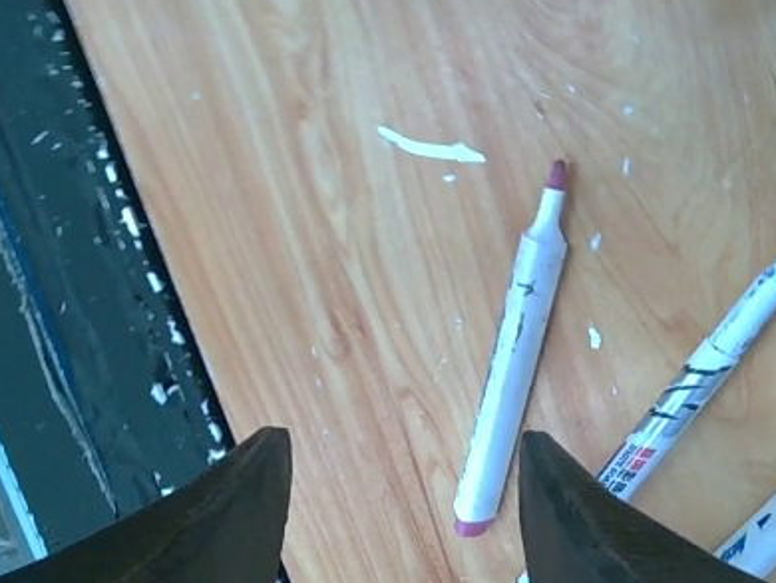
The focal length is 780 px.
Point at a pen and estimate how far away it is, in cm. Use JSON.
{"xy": [542, 253], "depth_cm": 20.6}
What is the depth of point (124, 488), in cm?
30.7
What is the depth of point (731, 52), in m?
0.18
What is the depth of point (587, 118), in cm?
20.2
